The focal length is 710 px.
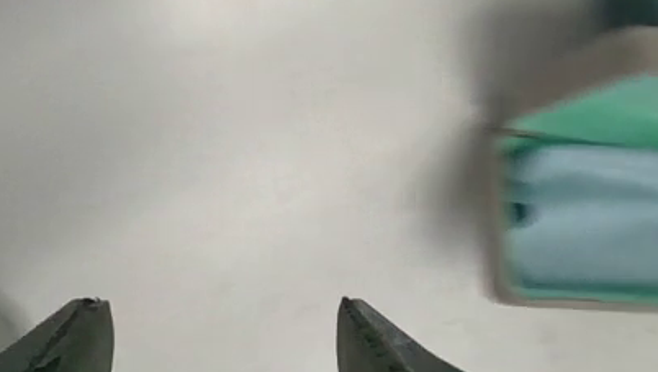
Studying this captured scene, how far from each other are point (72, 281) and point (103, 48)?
9.0 cm

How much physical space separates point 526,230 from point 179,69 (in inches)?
5.81

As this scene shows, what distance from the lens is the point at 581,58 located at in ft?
0.839

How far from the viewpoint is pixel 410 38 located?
269 mm

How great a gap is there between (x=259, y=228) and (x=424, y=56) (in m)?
0.090

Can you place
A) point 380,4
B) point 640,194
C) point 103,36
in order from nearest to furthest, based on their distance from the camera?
point 103,36 → point 380,4 → point 640,194

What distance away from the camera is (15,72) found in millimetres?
228

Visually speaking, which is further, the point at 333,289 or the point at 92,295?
the point at 333,289

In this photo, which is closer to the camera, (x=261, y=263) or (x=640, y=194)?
(x=261, y=263)

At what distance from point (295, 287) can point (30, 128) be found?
0.123 m

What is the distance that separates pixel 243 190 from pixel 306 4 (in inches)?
2.83

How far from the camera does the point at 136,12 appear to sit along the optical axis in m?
0.234

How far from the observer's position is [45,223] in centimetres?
24.9

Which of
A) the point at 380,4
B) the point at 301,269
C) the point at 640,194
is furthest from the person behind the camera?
the point at 640,194

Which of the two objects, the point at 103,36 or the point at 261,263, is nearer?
the point at 103,36

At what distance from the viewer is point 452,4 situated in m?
0.270

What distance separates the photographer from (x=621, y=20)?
28.9 centimetres

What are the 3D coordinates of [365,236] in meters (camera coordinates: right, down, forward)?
(0.014, 0.021, 0.295)

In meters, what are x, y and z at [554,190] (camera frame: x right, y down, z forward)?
(0.088, 0.002, 0.296)

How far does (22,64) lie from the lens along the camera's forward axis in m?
0.228

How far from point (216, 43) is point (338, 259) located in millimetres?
102

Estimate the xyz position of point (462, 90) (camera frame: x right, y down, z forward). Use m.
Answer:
(0.050, -0.036, 0.284)

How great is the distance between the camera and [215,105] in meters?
0.255
